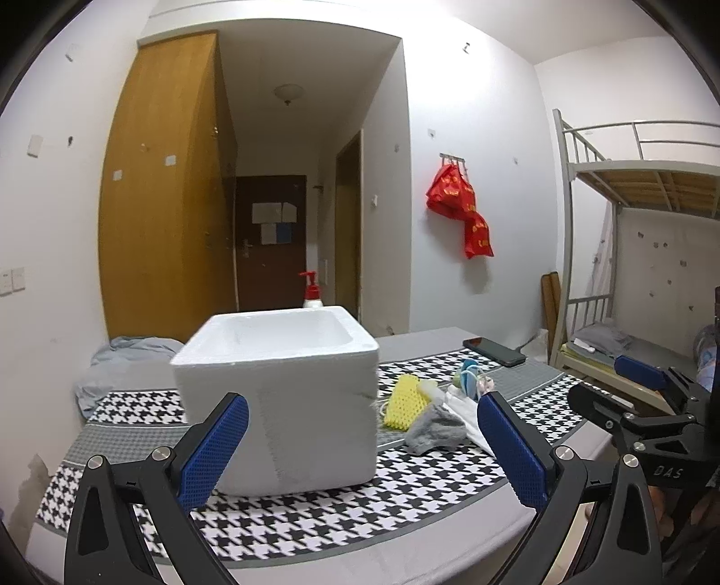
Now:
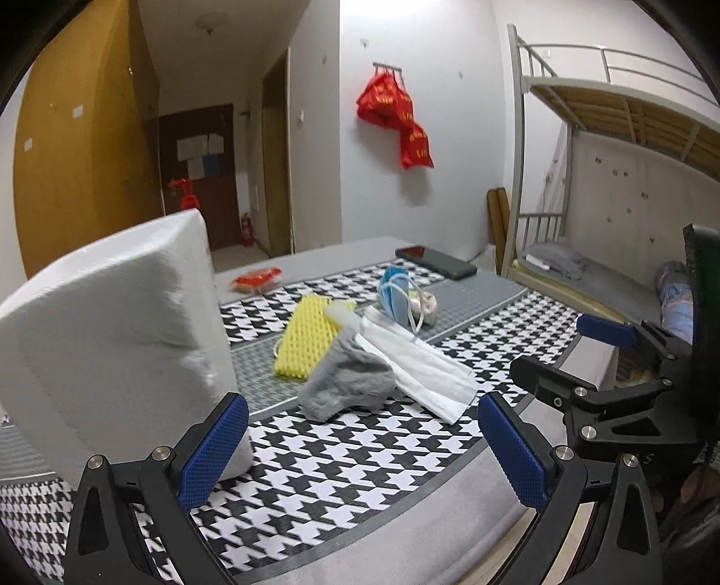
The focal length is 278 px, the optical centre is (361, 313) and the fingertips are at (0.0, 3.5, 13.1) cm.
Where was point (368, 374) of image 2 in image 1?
[450, 426]
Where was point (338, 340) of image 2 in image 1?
[432, 405]
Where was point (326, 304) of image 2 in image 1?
[417, 382]
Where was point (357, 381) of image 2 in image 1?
[443, 430]
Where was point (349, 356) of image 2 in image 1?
[440, 415]
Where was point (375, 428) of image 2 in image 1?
[451, 460]
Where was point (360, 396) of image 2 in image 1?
[445, 440]
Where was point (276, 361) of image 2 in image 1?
[385, 417]
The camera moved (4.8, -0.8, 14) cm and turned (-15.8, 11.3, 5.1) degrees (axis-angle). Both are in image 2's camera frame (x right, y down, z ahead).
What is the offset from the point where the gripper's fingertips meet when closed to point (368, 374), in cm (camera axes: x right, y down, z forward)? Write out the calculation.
In image 1: (450, 426)
Lens distortion: too large to triangulate
Depth ~ 22.2 cm
Right of the camera = (x - centre x) * depth / focal length = (368 - 361) * 22.2 / 278 = 0.6 cm
Down from the camera = (y - centre y) * depth / focal length = (374 - 313) * 22.2 / 278 = 4.9 cm
From the fingertips = (right, down, depth) - fingertips = (0.6, 4.9, 22.2) - (0.0, 3.5, 13.1) = (0.6, 1.4, 9.1) cm
If I closed now, would that point be between the fingertips? no
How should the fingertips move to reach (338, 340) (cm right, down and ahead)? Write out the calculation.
In image 1: (432, 405)
Lens distortion: too large to triangulate
Depth ~ 23.4 cm
Right of the camera = (x - centre x) * depth / focal length = (338 - 361) * 23.4 / 278 = -1.9 cm
Down from the camera = (y - centre y) * depth / focal length = (340 - 313) * 23.4 / 278 = 2.3 cm
From the fingertips = (right, down, depth) - fingertips = (-1.9, 2.3, 23.4) - (0.0, 3.5, 13.1) = (-1.9, -1.2, 10.3) cm
If I closed now, would that point be between the fingertips? no
